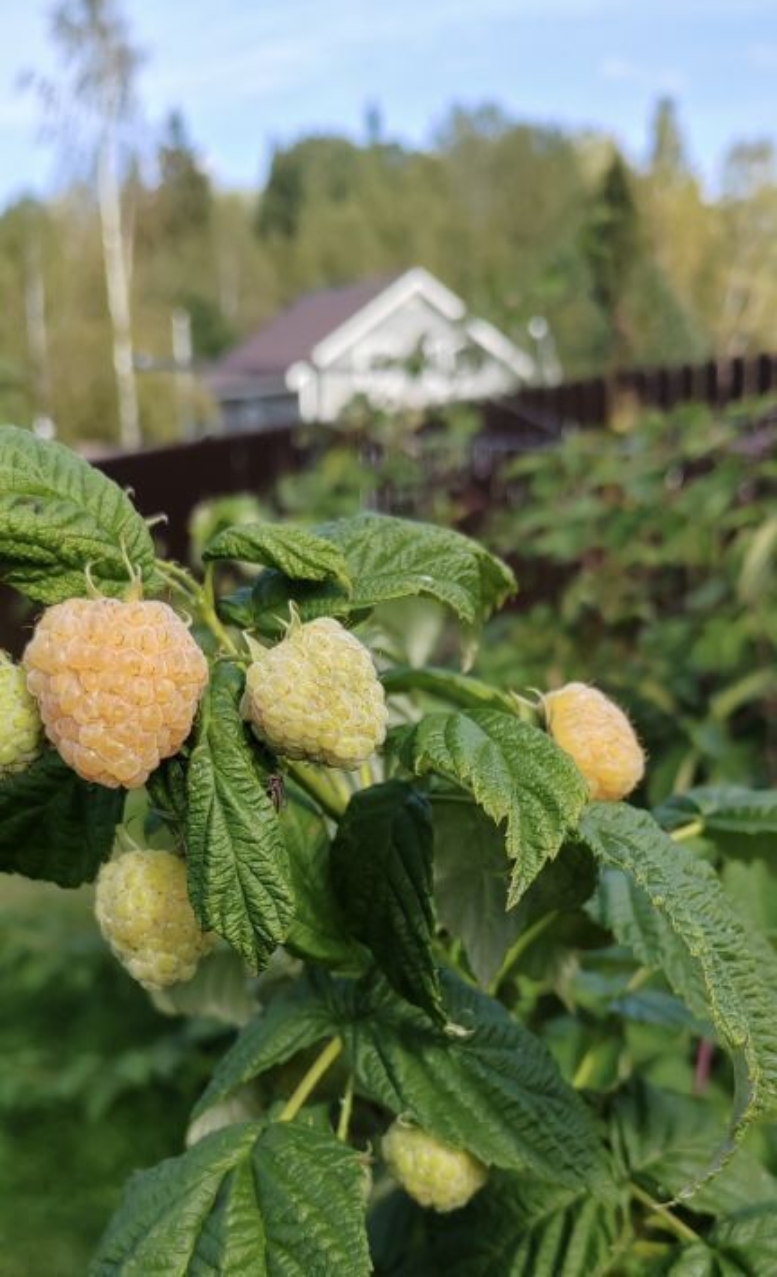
(1) How much is the width of the ripe yellow raspberry at pixel (116, 686)? I need it in m.
Solution: Approximately 0.02 m.
